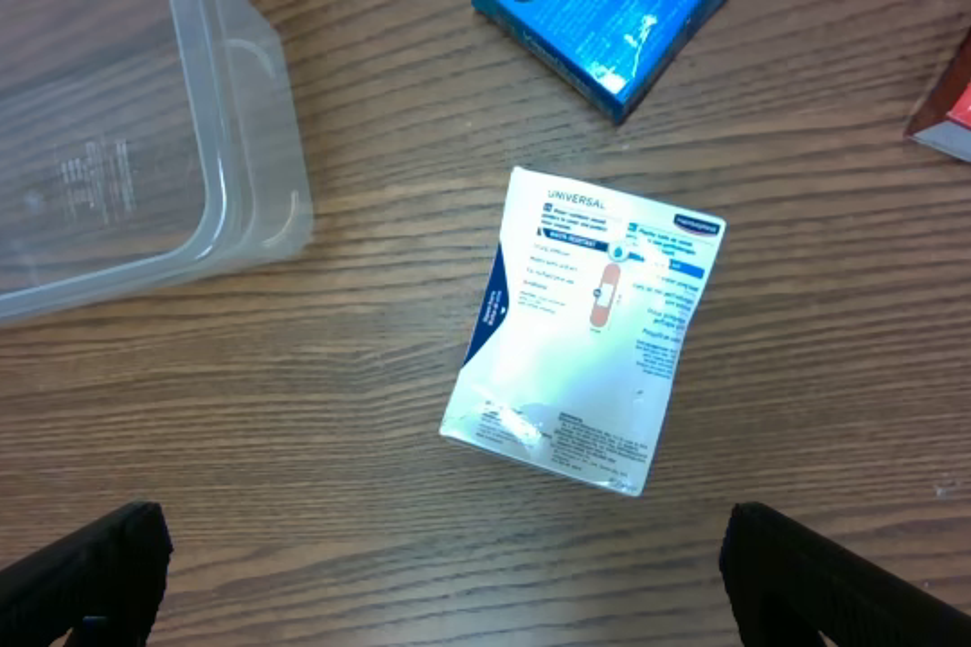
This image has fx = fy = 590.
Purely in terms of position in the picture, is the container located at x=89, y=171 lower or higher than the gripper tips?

Higher.

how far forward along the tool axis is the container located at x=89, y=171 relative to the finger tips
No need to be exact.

23 cm.

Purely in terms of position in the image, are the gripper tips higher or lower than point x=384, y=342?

Lower.

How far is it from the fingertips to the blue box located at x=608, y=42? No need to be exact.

20 cm.

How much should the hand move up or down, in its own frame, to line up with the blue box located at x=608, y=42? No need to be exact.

8 cm up.

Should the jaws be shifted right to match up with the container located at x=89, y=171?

No.

